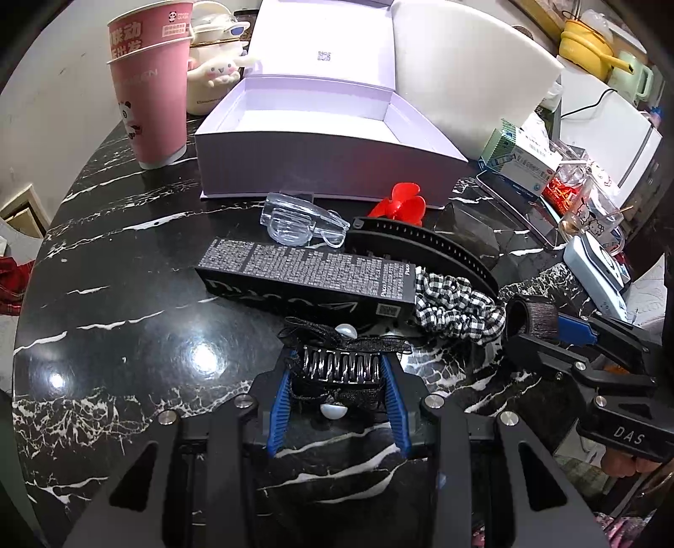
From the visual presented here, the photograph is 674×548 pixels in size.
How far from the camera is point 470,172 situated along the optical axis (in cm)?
31.0

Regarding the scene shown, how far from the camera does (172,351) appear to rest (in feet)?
0.382

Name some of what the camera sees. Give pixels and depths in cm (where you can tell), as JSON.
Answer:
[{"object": "black headband", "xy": [425, 244], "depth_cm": 14.6}, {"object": "long black carton", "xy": [303, 274], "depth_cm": 12.3}, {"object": "plush-decorated jar", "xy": [210, 80], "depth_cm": 22.5}, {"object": "checked scrunchie", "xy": [459, 307], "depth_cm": 13.5}, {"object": "medicine box", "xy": [522, 164], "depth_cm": 28.5}, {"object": "white tin", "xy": [594, 269]}]

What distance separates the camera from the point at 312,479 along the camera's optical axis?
0.096 meters

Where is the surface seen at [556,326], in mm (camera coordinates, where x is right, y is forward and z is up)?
(133, 112, -25)

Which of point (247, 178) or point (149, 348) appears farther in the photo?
point (247, 178)

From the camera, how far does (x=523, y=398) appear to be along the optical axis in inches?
5.25

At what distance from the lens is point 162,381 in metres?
0.106

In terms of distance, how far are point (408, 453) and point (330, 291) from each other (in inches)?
3.02

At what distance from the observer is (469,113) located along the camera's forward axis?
283 millimetres

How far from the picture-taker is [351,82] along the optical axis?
28.6 cm

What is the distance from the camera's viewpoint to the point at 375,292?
11.7 centimetres

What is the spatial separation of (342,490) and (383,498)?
2.2 cm

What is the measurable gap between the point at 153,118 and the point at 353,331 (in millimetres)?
249

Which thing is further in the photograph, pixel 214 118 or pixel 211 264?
pixel 214 118

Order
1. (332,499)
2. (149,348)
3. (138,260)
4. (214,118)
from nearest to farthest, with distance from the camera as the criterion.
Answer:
1. (332,499)
2. (149,348)
3. (138,260)
4. (214,118)

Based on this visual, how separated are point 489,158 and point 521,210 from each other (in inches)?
3.90

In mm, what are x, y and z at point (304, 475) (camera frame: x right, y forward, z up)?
(-14, 96, -89)
